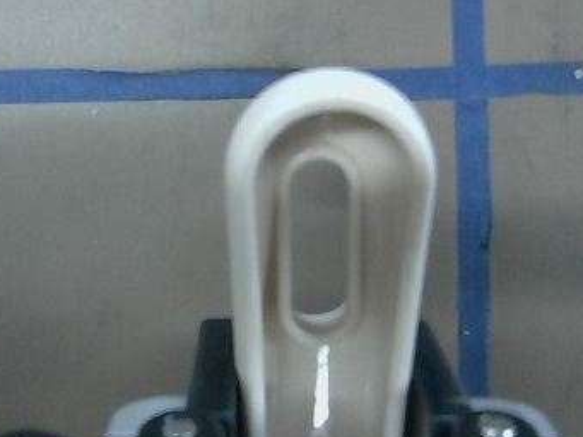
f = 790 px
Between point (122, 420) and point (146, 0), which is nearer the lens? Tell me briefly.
Closer: point (122, 420)

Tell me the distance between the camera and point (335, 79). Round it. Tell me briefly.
Roughly 13cm.

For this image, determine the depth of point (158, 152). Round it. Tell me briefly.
Maybe 24cm.

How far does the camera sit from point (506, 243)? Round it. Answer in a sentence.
Its depth is about 25cm.

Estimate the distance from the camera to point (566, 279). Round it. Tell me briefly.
Depth: 25cm.

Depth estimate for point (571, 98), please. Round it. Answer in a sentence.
That's 24cm.

